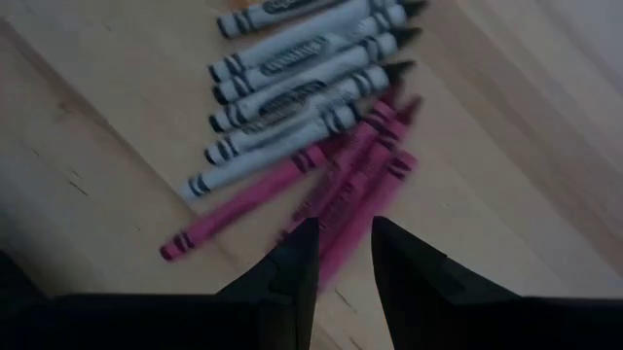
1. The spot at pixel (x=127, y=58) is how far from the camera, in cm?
13.5 cm
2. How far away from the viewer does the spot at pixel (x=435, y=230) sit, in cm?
13.1 cm
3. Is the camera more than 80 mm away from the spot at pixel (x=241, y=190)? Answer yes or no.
yes
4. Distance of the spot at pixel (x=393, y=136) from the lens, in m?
0.126 m
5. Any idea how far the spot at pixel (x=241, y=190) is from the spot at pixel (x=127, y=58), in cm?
7.6 cm
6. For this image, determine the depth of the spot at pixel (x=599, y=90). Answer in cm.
12.5 cm
